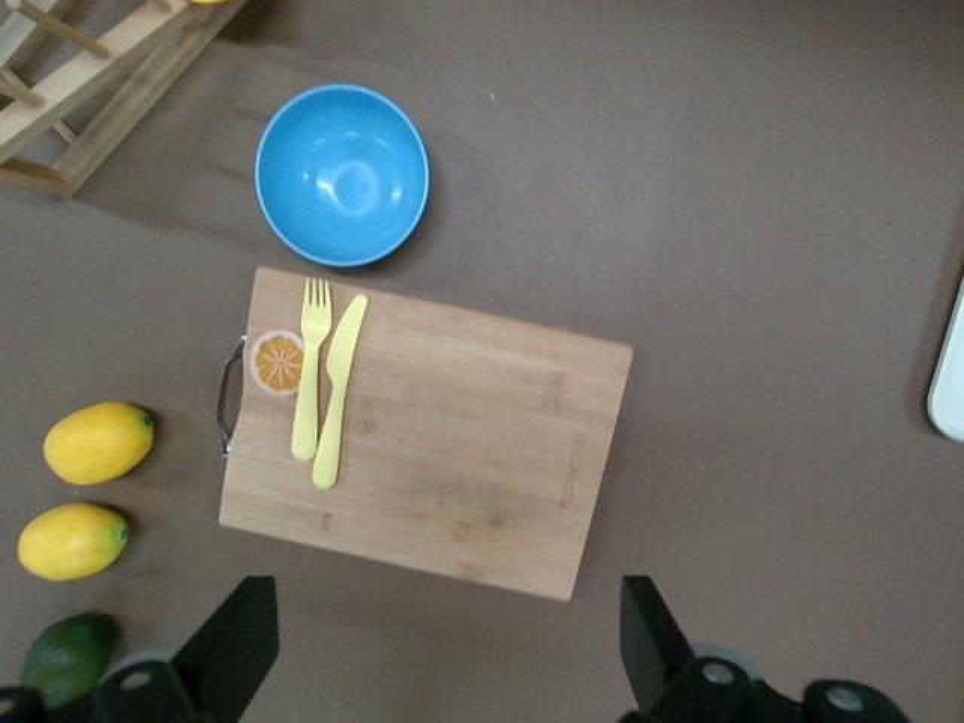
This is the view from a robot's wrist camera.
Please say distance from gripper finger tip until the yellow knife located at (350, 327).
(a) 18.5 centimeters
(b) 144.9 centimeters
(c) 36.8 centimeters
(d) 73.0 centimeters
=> (c) 36.8 centimeters
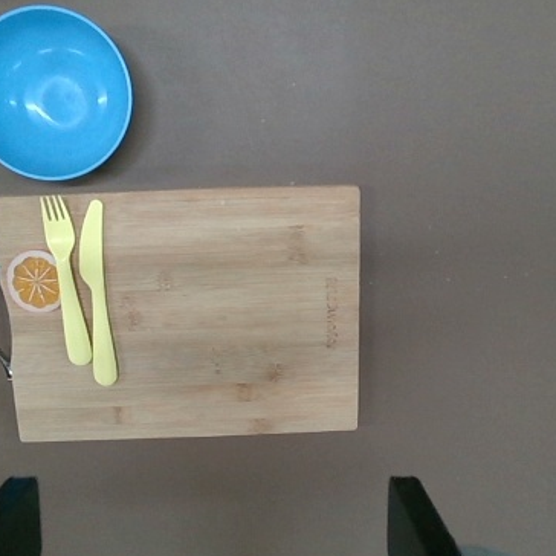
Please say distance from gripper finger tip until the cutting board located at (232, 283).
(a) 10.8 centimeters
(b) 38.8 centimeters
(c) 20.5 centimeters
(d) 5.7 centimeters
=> (b) 38.8 centimeters
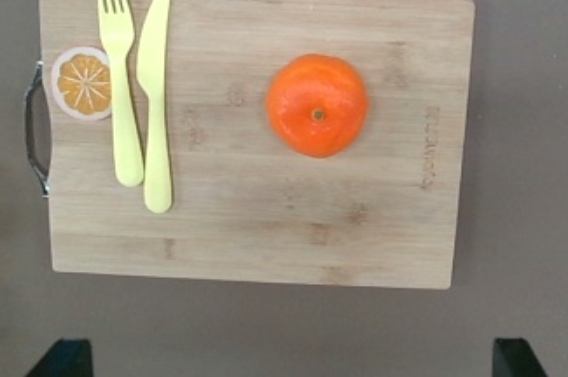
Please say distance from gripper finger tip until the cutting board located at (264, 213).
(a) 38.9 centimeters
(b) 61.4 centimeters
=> (a) 38.9 centimeters
